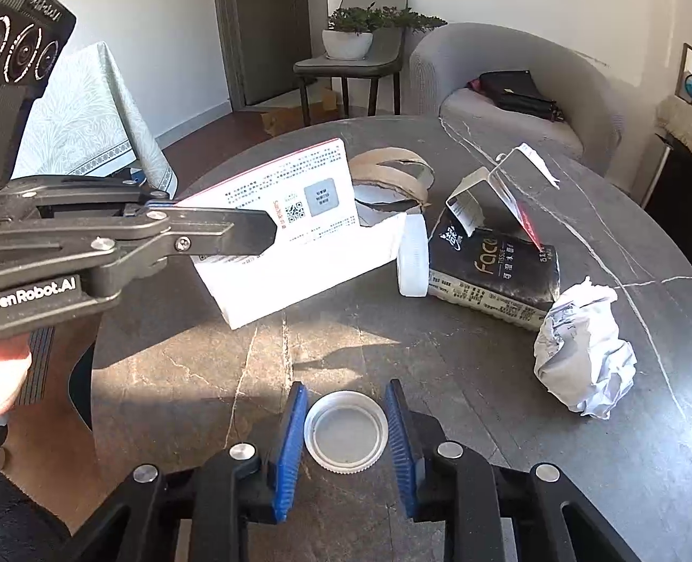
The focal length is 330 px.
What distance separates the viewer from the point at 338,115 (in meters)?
1.663

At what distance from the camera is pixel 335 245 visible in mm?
144

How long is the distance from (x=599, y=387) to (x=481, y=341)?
6.1cm

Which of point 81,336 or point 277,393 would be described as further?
point 81,336

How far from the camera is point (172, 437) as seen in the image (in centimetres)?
11.2

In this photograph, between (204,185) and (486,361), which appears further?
(204,185)

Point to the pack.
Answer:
(496, 275)

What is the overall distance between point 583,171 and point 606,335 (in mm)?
278

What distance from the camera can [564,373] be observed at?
0.103 meters

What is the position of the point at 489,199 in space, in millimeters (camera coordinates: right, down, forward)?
(102, -60, 215)

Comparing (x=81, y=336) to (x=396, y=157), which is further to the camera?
(x=81, y=336)

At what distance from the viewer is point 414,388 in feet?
0.417

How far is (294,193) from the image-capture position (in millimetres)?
128

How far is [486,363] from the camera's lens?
5.25 inches

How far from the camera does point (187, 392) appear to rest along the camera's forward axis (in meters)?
0.127

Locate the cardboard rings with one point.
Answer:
(394, 179)

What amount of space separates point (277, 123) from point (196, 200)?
1707mm

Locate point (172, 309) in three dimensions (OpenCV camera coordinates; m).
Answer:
(-0.094, 0.014, 0.160)

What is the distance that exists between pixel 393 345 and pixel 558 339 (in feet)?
0.236
